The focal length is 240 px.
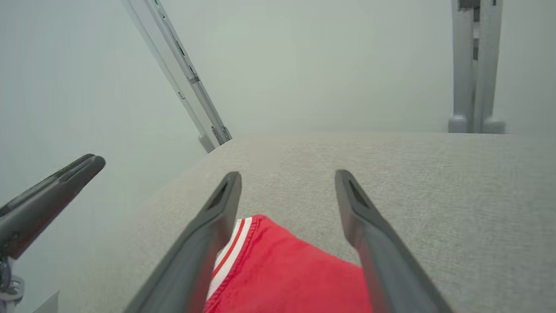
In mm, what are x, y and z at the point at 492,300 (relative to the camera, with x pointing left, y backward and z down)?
(-141, -146, 95)

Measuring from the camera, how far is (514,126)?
0.485 m

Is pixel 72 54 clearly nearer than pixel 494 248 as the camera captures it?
No

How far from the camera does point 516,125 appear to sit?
48.4cm

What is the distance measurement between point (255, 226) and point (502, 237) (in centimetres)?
21.0

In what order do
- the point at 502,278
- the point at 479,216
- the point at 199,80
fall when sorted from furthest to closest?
the point at 199,80, the point at 479,216, the point at 502,278

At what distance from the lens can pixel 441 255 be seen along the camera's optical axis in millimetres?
180

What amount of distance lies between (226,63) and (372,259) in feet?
3.272

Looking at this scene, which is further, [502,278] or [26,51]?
[26,51]

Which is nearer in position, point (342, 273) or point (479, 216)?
point (342, 273)

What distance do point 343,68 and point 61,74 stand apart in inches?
35.09

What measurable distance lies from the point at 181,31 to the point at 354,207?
1160mm

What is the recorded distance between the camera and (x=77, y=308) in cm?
29.1

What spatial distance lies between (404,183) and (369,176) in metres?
0.041

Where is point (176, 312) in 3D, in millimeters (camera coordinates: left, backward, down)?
(24, -55, 37)

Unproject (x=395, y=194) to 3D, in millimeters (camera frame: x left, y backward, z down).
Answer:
(-125, -248, 41)

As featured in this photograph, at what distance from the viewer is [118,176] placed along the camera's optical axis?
92.3cm

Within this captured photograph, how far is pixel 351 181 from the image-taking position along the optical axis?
0.099 meters

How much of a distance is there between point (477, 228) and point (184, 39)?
1.162 m

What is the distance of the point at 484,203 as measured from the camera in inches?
8.05

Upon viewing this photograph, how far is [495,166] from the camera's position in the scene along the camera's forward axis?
23.7cm

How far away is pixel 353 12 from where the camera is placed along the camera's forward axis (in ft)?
1.857

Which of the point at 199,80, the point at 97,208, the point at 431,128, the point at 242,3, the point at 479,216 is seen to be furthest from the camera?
the point at 199,80
